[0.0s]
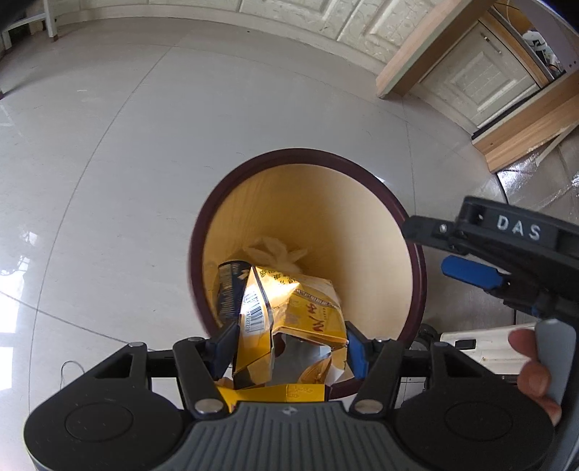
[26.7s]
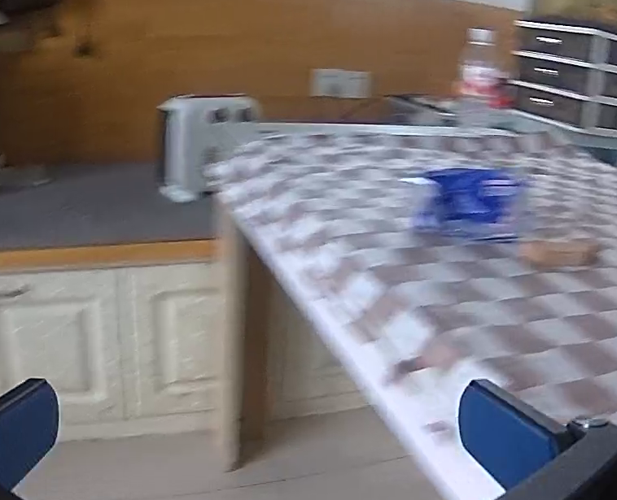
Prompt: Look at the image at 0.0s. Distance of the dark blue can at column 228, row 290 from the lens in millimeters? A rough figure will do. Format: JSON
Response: {"result_mm": 412}

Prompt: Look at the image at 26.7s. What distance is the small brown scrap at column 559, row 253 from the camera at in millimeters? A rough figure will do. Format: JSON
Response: {"result_mm": 542}

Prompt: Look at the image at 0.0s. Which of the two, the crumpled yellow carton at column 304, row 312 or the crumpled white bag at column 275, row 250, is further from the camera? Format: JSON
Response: {"result": "crumpled white bag"}

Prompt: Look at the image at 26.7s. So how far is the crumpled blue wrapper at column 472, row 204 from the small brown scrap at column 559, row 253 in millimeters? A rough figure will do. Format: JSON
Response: {"result_mm": 107}

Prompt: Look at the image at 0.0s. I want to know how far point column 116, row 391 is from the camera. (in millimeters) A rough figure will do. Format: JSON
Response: {"result_mm": 58}

